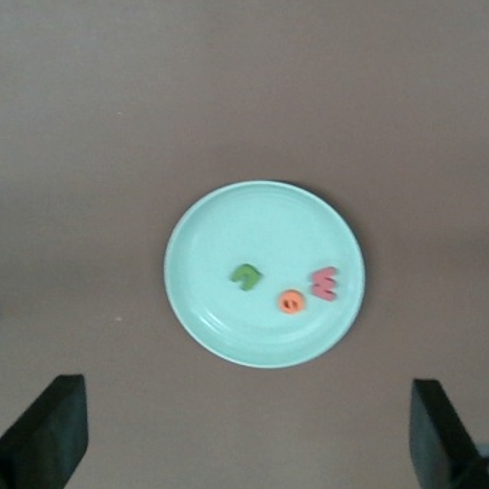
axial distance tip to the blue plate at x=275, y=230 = 15.5in
